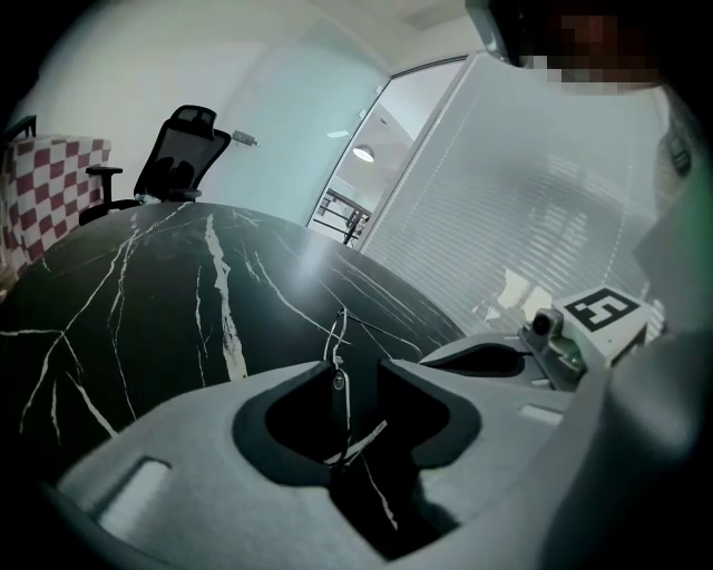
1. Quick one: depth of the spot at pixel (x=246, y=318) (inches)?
5.4 inches
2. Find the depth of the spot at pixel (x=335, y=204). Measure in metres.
2.011 metres
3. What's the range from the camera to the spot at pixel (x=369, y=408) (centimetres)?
12.3 centimetres
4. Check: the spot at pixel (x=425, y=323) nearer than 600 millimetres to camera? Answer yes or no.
yes
